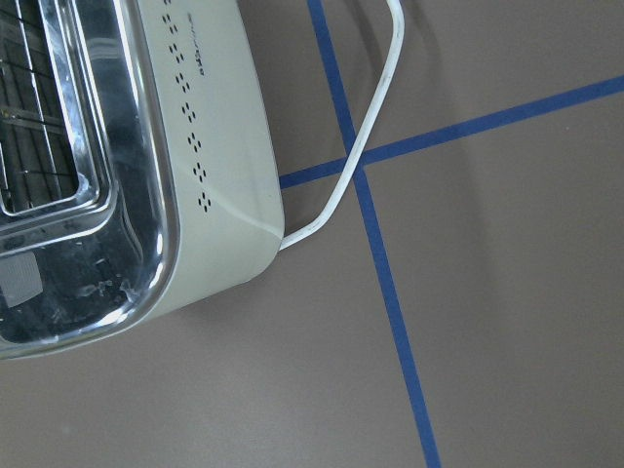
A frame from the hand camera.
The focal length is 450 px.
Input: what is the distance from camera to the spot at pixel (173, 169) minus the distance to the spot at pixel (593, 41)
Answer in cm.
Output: -11.6 cm
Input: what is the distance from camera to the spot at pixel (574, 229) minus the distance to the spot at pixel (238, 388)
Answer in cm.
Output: -5.7 cm
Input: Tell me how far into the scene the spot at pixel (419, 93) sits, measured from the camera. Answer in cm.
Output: 31.6 cm
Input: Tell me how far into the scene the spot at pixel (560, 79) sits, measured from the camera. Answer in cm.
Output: 29.6 cm
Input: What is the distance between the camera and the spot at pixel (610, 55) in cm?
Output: 28.9 cm
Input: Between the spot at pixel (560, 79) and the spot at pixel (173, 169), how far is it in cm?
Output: 26.0 cm
